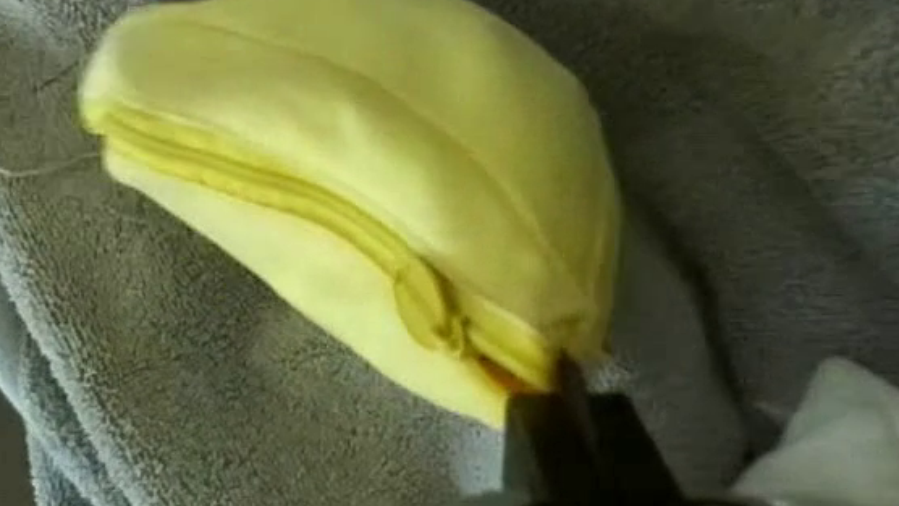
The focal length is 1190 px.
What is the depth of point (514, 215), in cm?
17.9
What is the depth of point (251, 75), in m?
0.191
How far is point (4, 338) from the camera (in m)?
0.347
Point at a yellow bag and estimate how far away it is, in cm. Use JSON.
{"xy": [340, 160], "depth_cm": 18.5}
